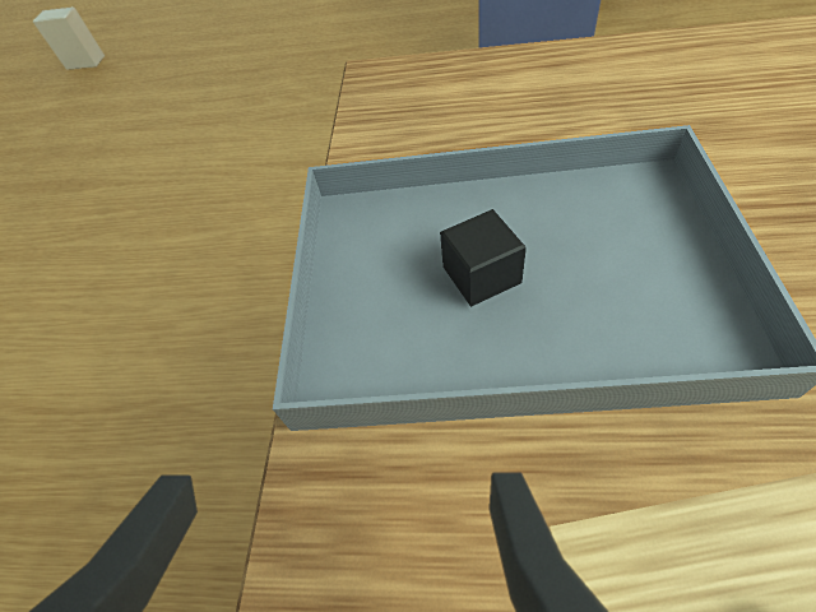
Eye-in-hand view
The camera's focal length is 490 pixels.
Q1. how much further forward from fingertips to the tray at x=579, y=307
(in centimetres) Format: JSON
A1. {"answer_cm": 10.4}

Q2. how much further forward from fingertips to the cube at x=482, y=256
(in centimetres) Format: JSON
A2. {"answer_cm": 10.1}

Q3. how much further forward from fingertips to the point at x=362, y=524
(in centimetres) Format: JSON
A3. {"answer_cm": 4.6}

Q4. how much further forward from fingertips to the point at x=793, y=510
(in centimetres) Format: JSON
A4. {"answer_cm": 3.6}

